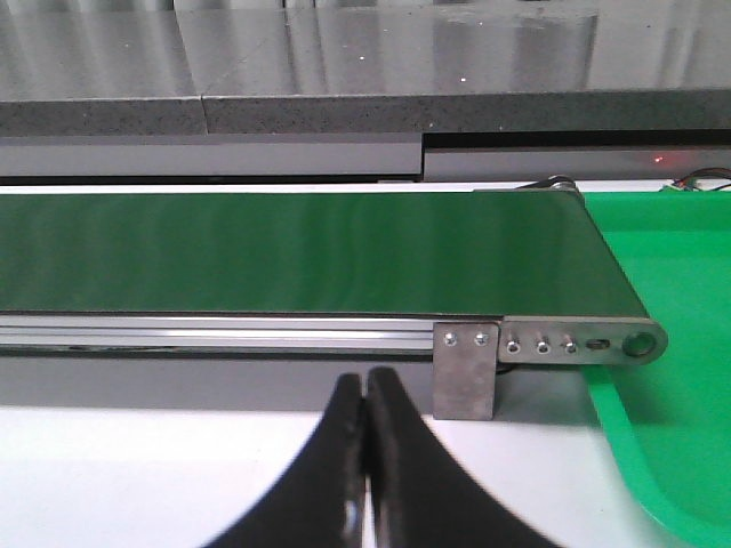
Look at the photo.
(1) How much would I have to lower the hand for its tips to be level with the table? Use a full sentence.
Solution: The tool tip's height over the table is 6.3 inches.
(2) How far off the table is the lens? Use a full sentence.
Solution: The camera is 9.8 inches above the table.
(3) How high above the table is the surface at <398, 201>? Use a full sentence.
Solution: Relative to the table, the height of the surface at <398, 201> is 2.8 inches.
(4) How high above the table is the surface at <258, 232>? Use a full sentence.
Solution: The surface at <258, 232> is 2.8 inches above the table.
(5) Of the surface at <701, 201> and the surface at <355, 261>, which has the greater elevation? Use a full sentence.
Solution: Of the surface at <701, 201> and the surface at <355, 261>, the surface at <355, 261> is higher.
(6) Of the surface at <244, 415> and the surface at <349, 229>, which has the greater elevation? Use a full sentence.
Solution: Of the surface at <244, 415> and the surface at <349, 229>, the surface at <349, 229> is higher.
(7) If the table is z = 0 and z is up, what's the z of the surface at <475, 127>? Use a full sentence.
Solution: Measured up from the table, the surface at <475, 127> is at 2.4 inches.
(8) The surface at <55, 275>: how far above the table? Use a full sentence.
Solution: The surface at <55, 275> is 2.8 inches above the table.
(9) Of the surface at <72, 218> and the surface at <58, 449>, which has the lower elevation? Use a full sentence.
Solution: Of the surface at <72, 218> and the surface at <58, 449>, the surface at <58, 449> is lower.
